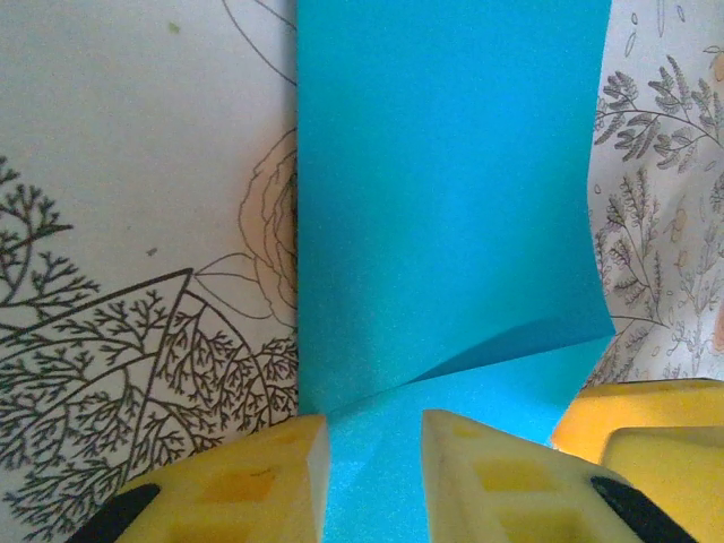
the paper at 453,204 horizontal side vs hand = Right.
the paper at 453,204 forward separation from fingertips along the approach axis = 2.9 cm.
